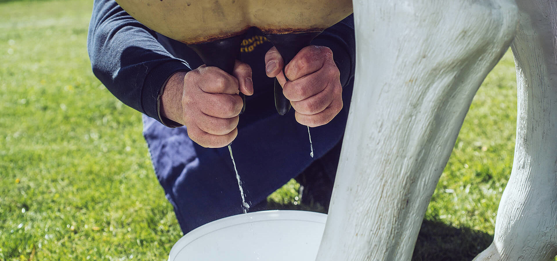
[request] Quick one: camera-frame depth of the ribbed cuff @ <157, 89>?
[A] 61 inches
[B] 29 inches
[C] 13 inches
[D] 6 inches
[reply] [B]
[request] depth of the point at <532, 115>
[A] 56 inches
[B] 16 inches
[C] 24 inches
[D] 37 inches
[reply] [C]
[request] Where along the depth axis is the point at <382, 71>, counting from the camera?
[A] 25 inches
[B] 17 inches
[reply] [B]
